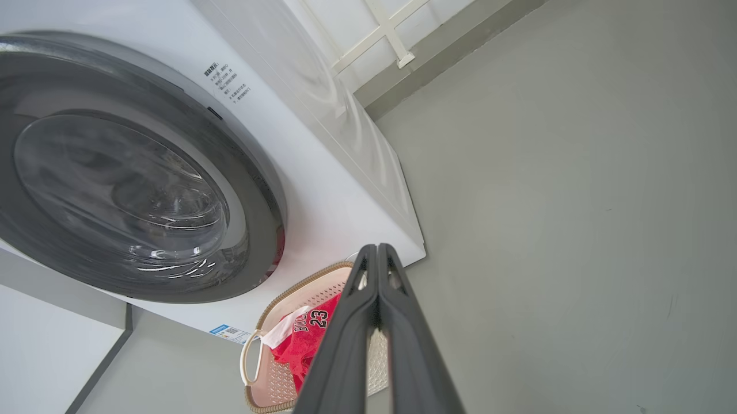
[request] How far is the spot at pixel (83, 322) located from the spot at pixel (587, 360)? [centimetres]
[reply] 226.6 cm
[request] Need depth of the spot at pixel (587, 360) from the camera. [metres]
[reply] 0.381 m
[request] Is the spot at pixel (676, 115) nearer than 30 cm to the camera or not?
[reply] Nope
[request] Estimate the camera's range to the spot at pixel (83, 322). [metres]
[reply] 1.551 m
